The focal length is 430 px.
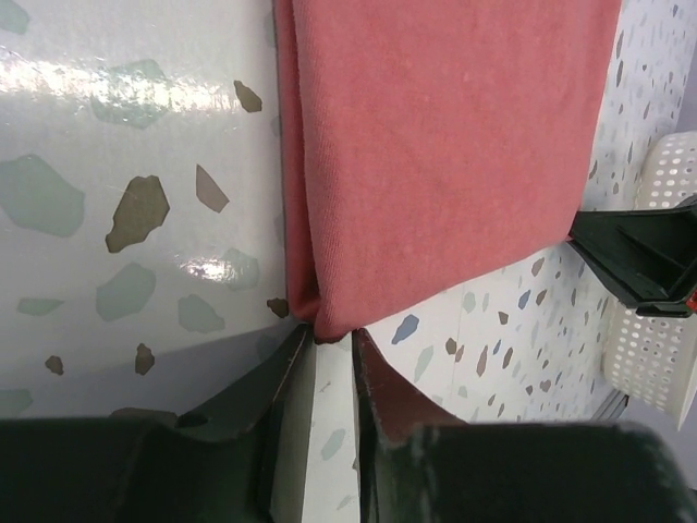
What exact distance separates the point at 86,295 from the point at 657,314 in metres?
0.338

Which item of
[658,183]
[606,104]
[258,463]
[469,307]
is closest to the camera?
[258,463]

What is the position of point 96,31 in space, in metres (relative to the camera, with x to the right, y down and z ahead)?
(-0.055, -0.050, 0.090)

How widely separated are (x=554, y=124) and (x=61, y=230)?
0.728ft

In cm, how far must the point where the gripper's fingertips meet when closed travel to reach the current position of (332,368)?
2.5

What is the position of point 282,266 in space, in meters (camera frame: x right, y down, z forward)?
(-0.024, 0.000, 0.139)

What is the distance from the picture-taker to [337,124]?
12.6cm

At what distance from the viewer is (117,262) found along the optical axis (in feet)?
0.336

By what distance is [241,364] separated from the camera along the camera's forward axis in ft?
0.442

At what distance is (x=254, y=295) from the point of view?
5.24 inches

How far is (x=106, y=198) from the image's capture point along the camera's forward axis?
0.321 feet

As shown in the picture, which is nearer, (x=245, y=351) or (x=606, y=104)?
(x=245, y=351)

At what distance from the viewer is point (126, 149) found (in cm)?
9.9

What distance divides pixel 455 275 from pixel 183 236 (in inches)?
4.21

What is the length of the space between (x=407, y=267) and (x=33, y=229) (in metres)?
0.107

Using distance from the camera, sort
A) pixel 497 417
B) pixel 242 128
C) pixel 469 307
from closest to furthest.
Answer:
pixel 242 128, pixel 469 307, pixel 497 417

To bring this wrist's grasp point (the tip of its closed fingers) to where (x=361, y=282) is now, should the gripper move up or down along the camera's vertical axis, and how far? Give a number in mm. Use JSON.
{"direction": "up", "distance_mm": 19}

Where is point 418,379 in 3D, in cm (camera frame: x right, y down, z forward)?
(3.2, 5.8, 21.6)

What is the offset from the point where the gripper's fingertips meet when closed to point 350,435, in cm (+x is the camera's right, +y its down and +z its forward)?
(0.6, 4.9, 3.5)

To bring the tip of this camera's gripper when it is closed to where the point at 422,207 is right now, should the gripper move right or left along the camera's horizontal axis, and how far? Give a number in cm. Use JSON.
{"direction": "right", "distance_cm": 3.2}

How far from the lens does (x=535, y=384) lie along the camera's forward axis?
35.0 cm

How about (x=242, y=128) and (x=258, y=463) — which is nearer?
(x=258, y=463)

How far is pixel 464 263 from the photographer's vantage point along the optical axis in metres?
0.174

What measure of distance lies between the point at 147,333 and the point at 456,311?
0.160 m

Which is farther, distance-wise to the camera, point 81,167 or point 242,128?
point 242,128

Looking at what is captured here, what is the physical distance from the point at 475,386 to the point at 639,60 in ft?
1.090

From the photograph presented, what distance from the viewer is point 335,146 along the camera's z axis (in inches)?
4.99
